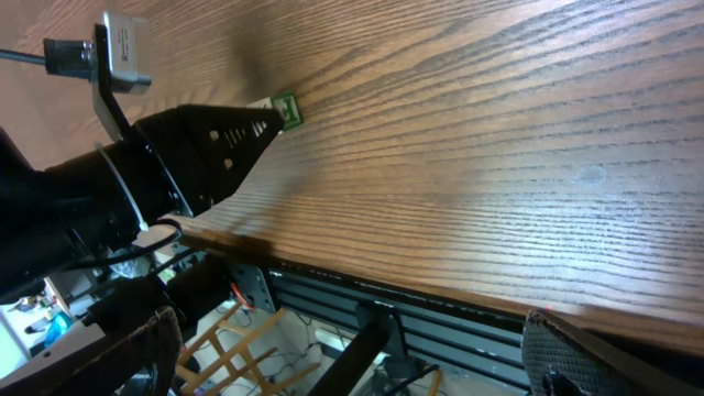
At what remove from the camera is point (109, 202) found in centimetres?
21.0

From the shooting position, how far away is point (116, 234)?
217 millimetres

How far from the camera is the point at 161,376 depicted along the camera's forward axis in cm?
8.6

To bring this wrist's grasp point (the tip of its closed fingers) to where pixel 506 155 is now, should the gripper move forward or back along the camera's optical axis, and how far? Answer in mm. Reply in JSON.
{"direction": "forward", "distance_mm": 124}

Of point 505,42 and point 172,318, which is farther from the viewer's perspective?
point 505,42

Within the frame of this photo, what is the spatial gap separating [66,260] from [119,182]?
5.2cm

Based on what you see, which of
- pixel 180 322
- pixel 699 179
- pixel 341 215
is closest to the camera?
pixel 699 179

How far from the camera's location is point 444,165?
24.6 cm

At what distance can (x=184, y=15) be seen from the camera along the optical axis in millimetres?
350

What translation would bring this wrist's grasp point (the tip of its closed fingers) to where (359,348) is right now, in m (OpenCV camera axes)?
(0.009, 0.097, 0.216)

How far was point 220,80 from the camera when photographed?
1.166 ft

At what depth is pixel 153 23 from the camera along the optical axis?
0.385 meters

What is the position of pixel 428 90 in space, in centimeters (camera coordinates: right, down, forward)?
(5.2, -6.9, 23.2)

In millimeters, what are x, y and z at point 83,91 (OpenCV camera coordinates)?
(-437, -172, 580)

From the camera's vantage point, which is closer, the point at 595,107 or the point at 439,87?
the point at 595,107

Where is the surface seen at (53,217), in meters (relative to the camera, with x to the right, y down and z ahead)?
(-0.161, 0.011, 0.192)

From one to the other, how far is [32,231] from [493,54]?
0.877 ft

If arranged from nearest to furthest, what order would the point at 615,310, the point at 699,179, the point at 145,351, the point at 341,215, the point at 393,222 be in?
the point at 145,351 → the point at 699,179 → the point at 615,310 → the point at 393,222 → the point at 341,215

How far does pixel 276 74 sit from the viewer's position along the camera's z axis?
30.7cm

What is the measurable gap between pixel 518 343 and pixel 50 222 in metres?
0.302

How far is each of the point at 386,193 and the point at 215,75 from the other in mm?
215

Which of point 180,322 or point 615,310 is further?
point 180,322

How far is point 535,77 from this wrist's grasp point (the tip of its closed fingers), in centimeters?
17.3

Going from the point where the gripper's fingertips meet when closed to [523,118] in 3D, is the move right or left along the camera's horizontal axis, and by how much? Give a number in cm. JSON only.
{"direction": "right", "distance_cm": 10.0}

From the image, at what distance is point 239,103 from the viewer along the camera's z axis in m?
0.353

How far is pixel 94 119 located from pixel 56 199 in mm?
503

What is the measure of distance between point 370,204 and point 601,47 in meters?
0.185
